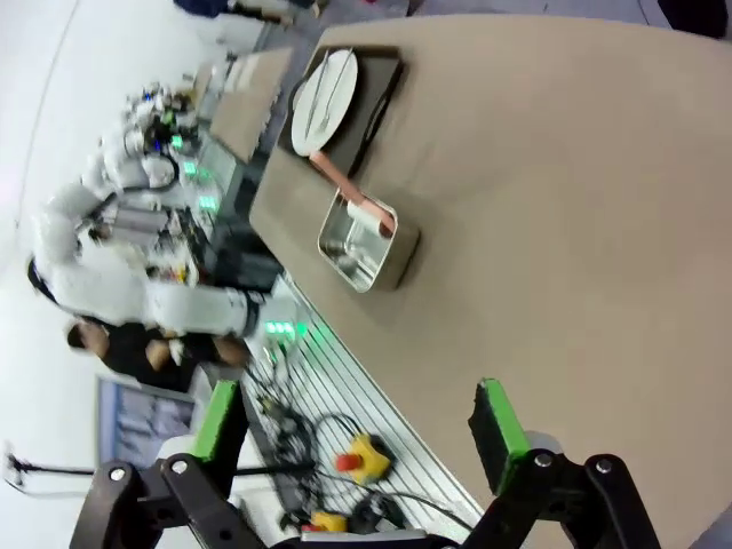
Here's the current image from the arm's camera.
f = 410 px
Looking at this photo, what's the depth of the spot at pixel (x=176, y=20)? [centimetres] Answer: Depth: 333.6 cm.
How far apart, point to point, are the spot at pixel (x=345, y=32) and the spot at pixel (x=659, y=184)? [centimetres] Answer: ~82.5 cm
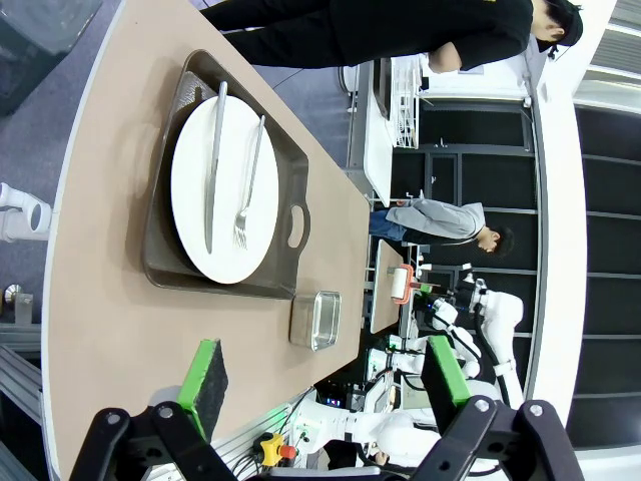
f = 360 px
Looking at this photo, what's the depth of the spot at pixel (x=116, y=69)? [centimetres] Answer: Depth: 29.7 cm.
How far apart, point to point, are the spot at pixel (x=560, y=113) and the spot at pixel (x=406, y=185)? [centimetres] Answer: ~228.1 cm
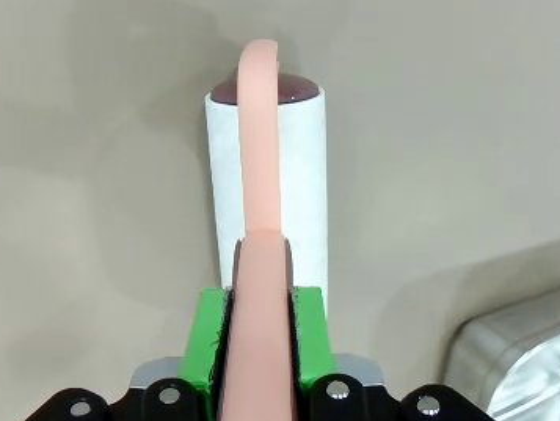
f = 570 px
Looking at this photo, what's the depth of the spot at pixel (x=455, y=338)? [centimetres] Answer: Depth: 33.9 cm.
How far apart, point to point, are the spot at pixel (x=212, y=330) and the spot at pixel (x=38, y=43)? [centimetres] Answer: ~12.8 cm
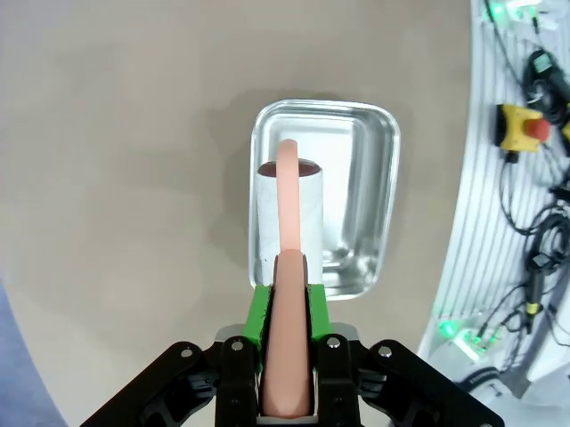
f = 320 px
Looking at this photo, what's the depth of the spot at pixel (x=354, y=99)? [centimetres] Answer: Depth: 30.5 cm.
How far apart, point to point, are the spot at pixel (x=354, y=99) and the spot at pixel (x=549, y=295)? [centimetres] Answer: ~78.7 cm
